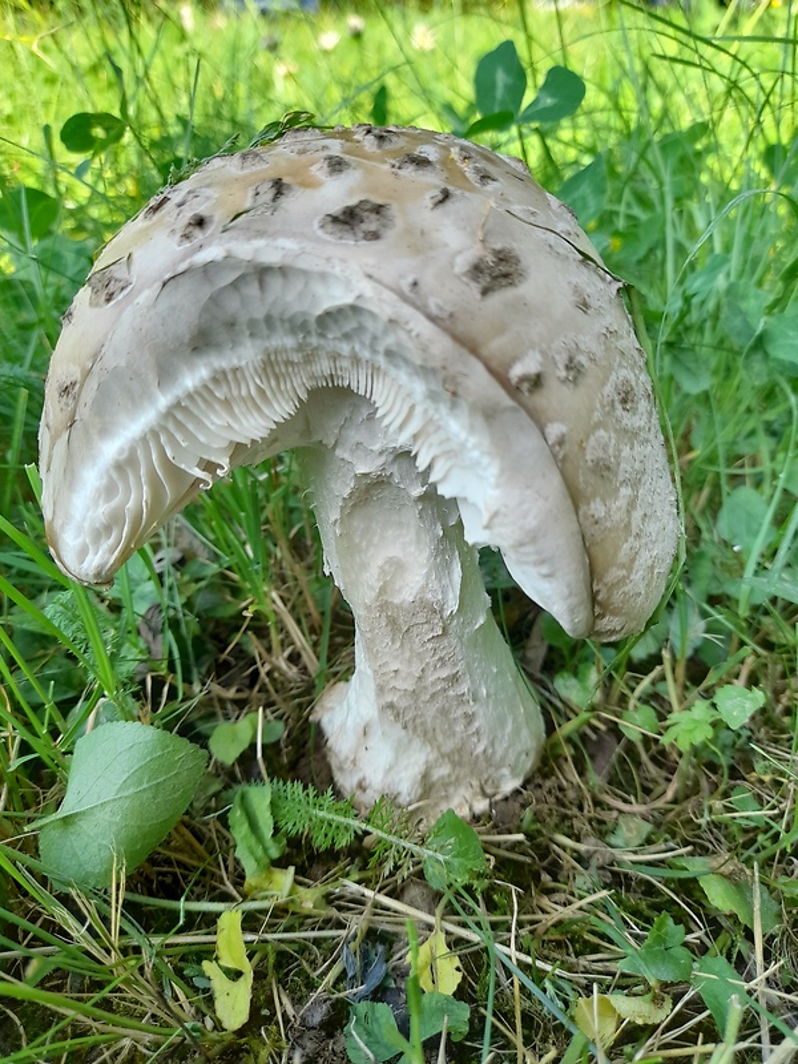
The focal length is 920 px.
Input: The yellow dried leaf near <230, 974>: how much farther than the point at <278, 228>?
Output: Roughly 0.054 m
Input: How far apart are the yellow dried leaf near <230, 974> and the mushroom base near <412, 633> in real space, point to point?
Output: Roughly 0.093 m
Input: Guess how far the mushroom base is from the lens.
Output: Roughly 0.238 m
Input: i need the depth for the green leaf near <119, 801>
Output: Roughly 0.220 m
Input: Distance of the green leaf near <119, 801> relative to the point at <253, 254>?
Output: Roughly 0.134 m
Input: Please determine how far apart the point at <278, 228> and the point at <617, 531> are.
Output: Roughly 0.087 m
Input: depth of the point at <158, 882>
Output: Roughly 0.241 m
